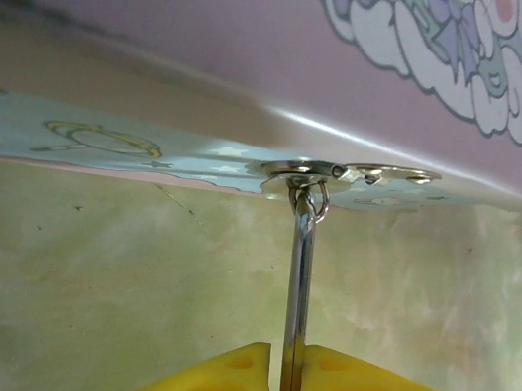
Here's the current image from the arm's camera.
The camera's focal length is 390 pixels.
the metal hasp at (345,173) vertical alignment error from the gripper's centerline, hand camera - up: 4.7 cm
